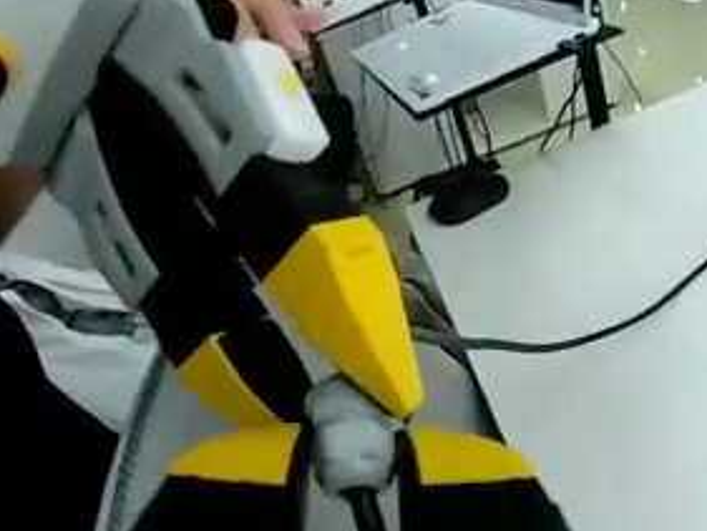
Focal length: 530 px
**depth from camera for pixel (305, 298)
(in inches) Tell me briefly.**
About 4.7 in from the camera.

**Guess how far pixel (142, 466) is from the lens. (in inches) Tell me briefly.**
Looks like 7.2 in.

**Please give distance of pixel (217, 167) from pixel (703, 308). (in inches) Answer in a sentence.**
I get 16.5 in.

**Find the distance between pixel (122, 464) and the camera. (in inches) Answer in a sentence.**
Pixel (122, 464) sits about 7.2 in away.

